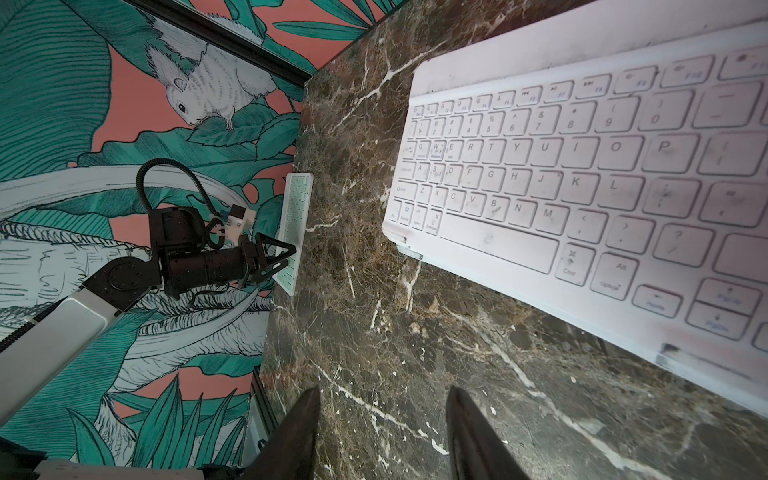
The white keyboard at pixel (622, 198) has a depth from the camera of 126 millimetres.
